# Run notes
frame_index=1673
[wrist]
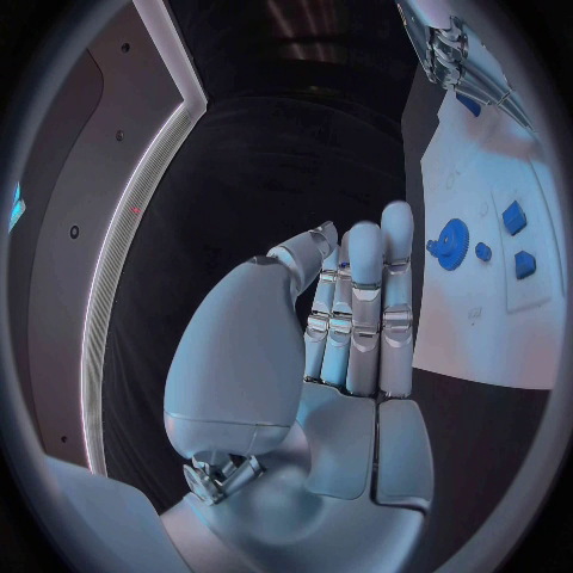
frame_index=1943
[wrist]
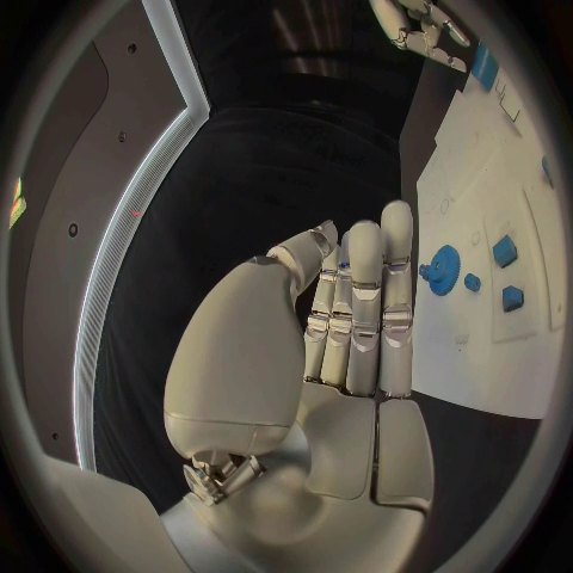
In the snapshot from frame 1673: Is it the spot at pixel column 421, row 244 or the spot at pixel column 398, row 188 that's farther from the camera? spot at pixel column 398, row 188
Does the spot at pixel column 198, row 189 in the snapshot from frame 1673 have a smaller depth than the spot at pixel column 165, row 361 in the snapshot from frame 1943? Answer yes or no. no
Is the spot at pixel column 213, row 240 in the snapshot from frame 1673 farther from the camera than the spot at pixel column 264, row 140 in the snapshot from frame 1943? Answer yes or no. no
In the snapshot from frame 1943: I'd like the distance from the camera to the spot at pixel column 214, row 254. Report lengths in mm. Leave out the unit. 721
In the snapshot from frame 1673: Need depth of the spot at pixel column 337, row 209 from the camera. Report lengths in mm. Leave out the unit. 661
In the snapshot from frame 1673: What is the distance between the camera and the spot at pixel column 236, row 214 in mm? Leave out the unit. 726
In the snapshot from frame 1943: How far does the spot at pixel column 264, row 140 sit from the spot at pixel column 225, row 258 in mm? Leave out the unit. 647
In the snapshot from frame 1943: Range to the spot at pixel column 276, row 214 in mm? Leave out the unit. 727
